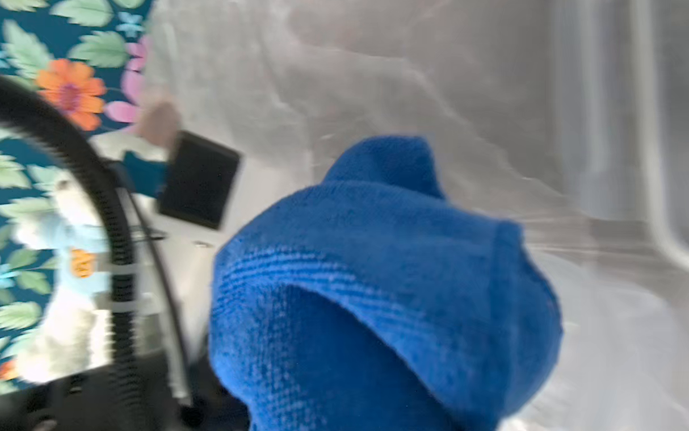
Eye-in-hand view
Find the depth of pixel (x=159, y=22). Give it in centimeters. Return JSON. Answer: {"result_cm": 50.8}
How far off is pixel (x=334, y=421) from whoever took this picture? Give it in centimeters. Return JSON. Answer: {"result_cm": 6.5}
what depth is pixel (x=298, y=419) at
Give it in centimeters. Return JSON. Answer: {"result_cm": 6.5}
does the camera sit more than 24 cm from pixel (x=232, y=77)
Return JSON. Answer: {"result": true}
